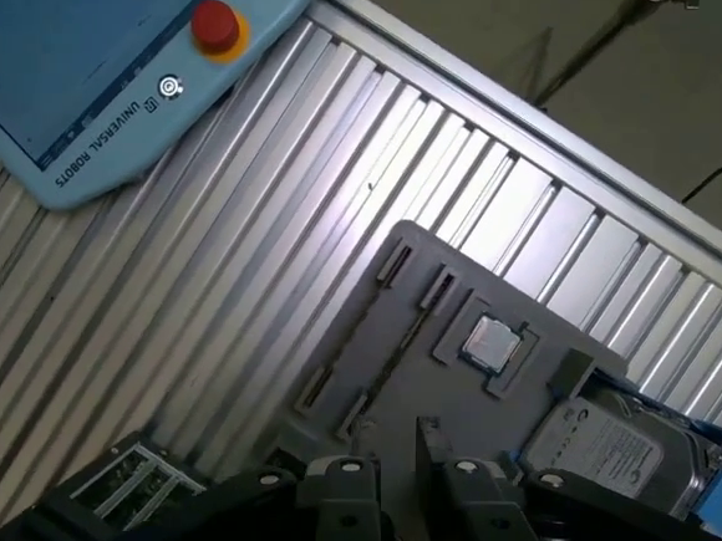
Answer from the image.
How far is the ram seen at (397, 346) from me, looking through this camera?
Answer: 36.2 centimetres from the camera.
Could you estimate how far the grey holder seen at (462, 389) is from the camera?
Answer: That's 36.3 centimetres.
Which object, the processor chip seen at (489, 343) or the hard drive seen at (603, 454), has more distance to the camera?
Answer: The processor chip, it's more distant.
